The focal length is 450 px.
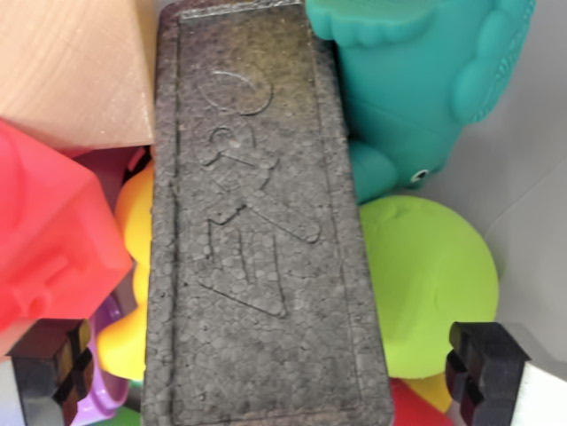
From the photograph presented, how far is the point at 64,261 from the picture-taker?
12.3 centimetres

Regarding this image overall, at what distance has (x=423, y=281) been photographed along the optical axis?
128 millimetres

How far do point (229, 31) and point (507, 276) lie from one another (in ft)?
0.396

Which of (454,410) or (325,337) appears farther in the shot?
(454,410)

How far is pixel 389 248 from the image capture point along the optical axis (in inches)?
5.17

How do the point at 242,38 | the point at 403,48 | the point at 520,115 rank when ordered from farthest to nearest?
1. the point at 520,115
2. the point at 242,38
3. the point at 403,48

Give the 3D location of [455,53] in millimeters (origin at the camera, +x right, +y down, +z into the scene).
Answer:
(42, -41, 116)

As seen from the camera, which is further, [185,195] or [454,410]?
[454,410]

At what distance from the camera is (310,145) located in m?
0.116

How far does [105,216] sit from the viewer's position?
0.423ft

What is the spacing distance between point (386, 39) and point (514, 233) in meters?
0.084

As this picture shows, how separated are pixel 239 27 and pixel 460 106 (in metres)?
0.069

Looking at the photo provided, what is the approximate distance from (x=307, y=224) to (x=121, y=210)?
6.8 centimetres

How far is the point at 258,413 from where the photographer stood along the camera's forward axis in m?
0.090

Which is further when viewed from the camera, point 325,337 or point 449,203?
point 449,203

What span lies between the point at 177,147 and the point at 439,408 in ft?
0.393

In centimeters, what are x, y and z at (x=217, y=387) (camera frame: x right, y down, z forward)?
(-1.5, 3.5, 9.3)

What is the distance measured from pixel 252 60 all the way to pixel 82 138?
53 millimetres

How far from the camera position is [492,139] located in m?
0.164

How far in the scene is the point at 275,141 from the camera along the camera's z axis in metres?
0.118

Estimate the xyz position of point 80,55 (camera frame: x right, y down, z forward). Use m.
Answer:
(-0.056, -0.043, 0.122)

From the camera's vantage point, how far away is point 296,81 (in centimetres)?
12.6

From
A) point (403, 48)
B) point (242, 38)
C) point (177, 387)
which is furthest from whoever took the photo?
point (242, 38)
